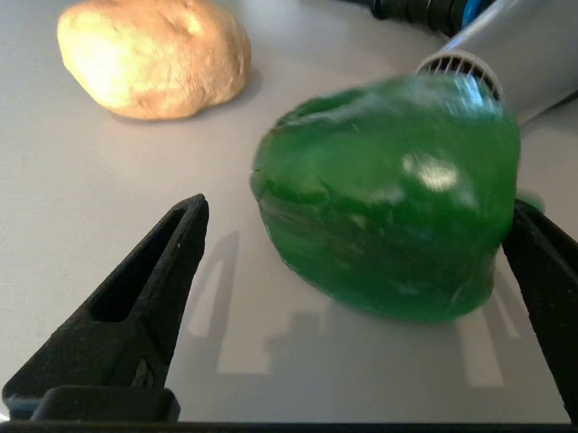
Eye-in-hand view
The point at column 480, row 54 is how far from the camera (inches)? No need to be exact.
7

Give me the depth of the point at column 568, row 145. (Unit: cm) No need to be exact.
22

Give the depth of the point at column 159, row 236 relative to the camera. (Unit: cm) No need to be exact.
11

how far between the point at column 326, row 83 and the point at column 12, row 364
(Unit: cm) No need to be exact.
22

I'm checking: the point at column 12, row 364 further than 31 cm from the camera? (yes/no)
no

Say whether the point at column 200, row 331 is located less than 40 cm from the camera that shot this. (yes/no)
yes

